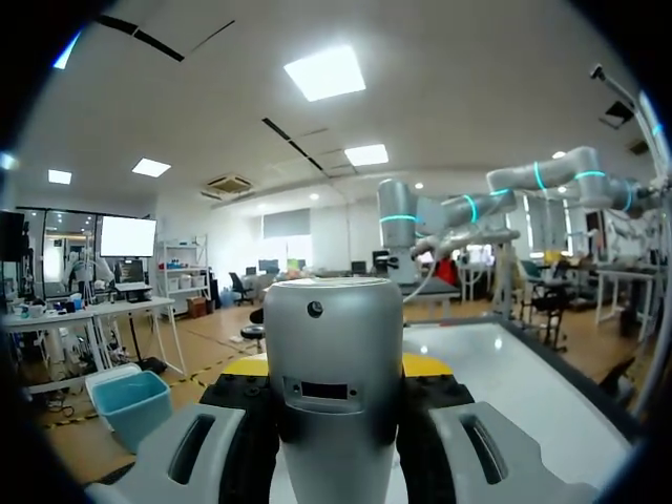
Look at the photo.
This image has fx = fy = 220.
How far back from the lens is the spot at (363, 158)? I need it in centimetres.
328.1cm.
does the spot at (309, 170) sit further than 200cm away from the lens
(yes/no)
yes
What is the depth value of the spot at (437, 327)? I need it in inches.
Around 27.0in.
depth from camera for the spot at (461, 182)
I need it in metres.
Depth: 3.953m.
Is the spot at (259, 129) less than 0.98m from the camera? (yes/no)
no
